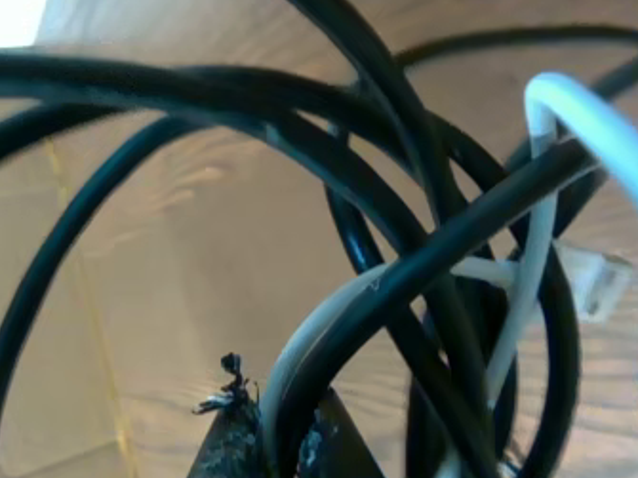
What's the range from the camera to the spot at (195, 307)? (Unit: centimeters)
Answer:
55.7 cm
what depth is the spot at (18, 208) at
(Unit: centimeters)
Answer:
84.3 cm
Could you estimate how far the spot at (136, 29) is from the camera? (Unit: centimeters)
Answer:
54.0 cm
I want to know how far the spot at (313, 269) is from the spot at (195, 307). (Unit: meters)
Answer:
0.207 m
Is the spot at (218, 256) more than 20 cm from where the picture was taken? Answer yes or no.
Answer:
yes
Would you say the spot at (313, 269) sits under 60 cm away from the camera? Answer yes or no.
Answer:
yes
